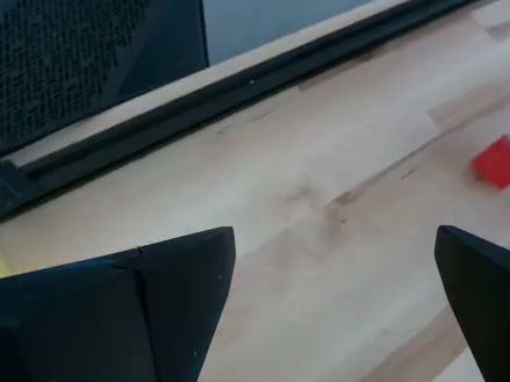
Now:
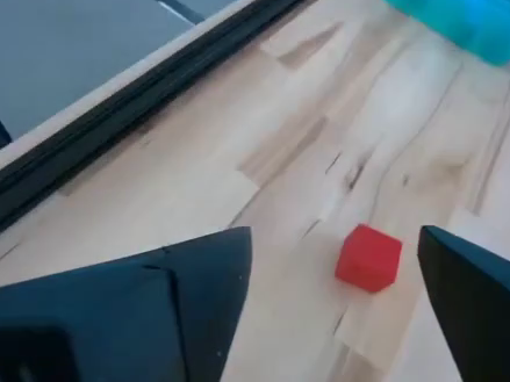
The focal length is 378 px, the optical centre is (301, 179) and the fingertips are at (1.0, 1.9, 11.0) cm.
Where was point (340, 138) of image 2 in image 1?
out of view
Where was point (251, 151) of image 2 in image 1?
[443, 101]
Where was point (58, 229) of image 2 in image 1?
[293, 112]
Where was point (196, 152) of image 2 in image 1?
[399, 89]
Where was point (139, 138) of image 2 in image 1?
[361, 63]
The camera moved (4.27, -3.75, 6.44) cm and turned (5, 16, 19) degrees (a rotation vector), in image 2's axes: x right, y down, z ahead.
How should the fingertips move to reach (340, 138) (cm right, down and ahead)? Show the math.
Match in image 1: out of view, so can't triangulate
Estimated depth ≈ 31.3 cm
Right of the camera = (x - centre x) × depth / focal length = (340 - 301) × 31.3 / 378 = 3.2 cm
Down from the camera = (y - centre y) × depth / focal length = (138 - 179) × 31.3 / 378 = -3.4 cm
From the fingertips = (right, down, depth) - fingertips = (3.2, -3.4, 31.3) - (1.0, 1.9, 11.0) = (2.2, -5.3, 20.3) cm
Would closing now pinch that exact spot? no
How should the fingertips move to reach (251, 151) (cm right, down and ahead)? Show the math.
Match in image 1: (443, 101)
Lens distortion: small
With the camera's turn undone = (443, 101) rotated by (-5, -16, -19) degrees = (307, 115)
Shift in x = 307 - 251 = 56 px
Pixels from centre = 307 - 301 = 6 px
Depth = (focal length × move right - pixels from centre × move ahead) / shift = (378 × 4.27 - 6 × 6.44) / 56 = (1614.06 - 38.64) / 56 = 1575.42 / 56 = 28.1 cm
Right of the camera = (x - centre x) × depth / focal length = (251 - 301) × 28.1 / 378 = -3.7 cm
Down from the camera = (y - centre y) × depth / focal length = (151 - 179) × 28.1 / 378 = -2.1 cm
From the fingertips = (right, down, depth) - fingertips = (-3.7, -2.1, 28.1) - (1.0, 1.9, 11.0) = (-4.7, -4.0, 17.1) cm
Would closing now pinch that exact spot? no
